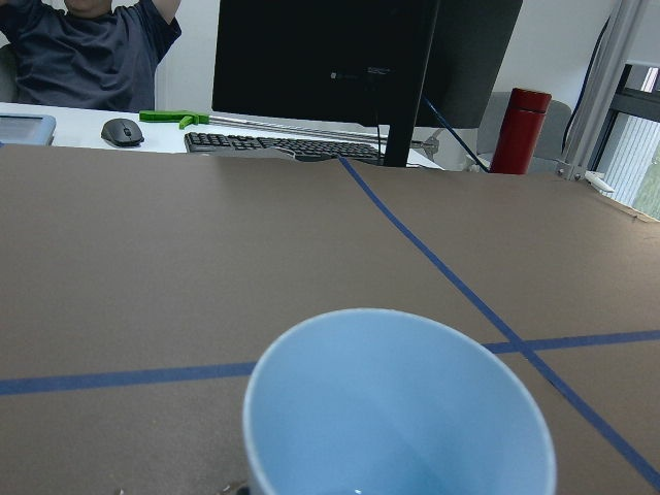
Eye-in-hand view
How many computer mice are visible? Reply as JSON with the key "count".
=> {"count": 1}
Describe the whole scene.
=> A light blue, rounded object is close to the camera, above a brown surface marked with crossing blue lines. Behind it is a white desk with a keyboard, a mouse, a green-handled tool and a dark monitor, with a red cylindrical container nearby. A person in a dark shirt sits at the back left with arms raised.
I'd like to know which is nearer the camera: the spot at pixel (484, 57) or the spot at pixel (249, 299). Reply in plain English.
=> The spot at pixel (249, 299), by the look of it.
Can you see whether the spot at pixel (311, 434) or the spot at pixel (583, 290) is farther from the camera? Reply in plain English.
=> The spot at pixel (583, 290) is further away.
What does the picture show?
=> It shows a brown work surface with blue lines and a light blue rounded object up close, with a computer desk and a person behind.
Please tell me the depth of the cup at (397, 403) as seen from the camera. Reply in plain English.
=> It's 17.6 centimeters away.
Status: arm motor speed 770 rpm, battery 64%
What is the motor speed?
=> 770 rpm
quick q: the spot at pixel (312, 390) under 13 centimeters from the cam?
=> no
